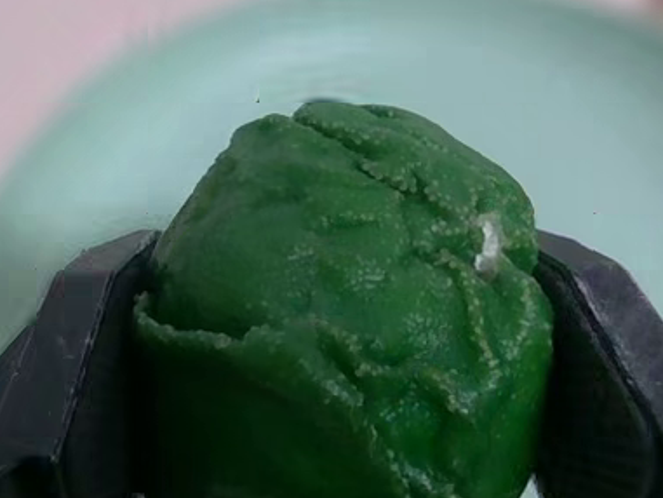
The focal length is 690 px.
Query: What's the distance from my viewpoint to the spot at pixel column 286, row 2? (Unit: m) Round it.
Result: 0.20 m
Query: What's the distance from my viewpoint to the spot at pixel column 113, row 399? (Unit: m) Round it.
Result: 0.07 m
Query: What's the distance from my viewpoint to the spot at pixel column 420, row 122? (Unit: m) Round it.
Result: 0.09 m
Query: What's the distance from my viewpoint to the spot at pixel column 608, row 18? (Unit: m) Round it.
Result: 0.19 m
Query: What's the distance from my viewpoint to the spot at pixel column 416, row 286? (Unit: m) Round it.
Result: 0.07 m
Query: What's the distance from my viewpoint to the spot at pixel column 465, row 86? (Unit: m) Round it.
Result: 0.20 m
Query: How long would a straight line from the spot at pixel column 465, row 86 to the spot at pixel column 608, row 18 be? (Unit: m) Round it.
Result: 0.04 m
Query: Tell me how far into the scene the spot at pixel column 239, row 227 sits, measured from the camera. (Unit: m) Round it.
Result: 0.07 m
